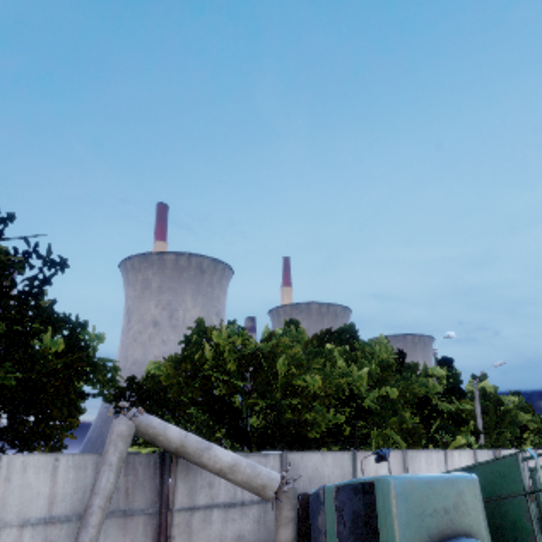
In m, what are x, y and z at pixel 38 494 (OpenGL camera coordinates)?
(-3.29, -3.26, -7.87)

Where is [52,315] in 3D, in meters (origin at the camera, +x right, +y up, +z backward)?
(-4.71, -1.07, -12.26)

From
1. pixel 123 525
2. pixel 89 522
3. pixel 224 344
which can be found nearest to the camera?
pixel 89 522

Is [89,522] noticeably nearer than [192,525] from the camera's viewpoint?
Yes

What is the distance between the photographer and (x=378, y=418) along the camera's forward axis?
17.8 metres

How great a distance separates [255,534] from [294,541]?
1512mm

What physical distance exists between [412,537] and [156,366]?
10.5m

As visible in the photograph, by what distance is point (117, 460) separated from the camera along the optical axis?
8.54 m

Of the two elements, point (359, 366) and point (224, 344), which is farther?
point (359, 366)

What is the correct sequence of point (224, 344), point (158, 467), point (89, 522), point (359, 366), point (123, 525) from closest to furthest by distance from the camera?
point (89, 522), point (123, 525), point (158, 467), point (224, 344), point (359, 366)

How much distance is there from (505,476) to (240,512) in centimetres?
495

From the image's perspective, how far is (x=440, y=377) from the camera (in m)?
24.6

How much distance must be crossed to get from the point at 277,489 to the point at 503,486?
3.93m

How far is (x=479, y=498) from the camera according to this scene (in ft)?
27.7

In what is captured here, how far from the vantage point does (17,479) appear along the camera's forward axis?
304 inches

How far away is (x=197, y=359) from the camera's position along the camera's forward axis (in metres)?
15.2

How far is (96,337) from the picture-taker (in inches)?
632

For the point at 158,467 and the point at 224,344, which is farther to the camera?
the point at 224,344

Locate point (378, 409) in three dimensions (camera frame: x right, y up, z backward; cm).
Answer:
(370, -480, -1796)

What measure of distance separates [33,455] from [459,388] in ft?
68.8

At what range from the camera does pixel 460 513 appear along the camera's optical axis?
8.16 m

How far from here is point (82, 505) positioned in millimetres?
8292

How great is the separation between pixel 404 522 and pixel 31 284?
802 centimetres
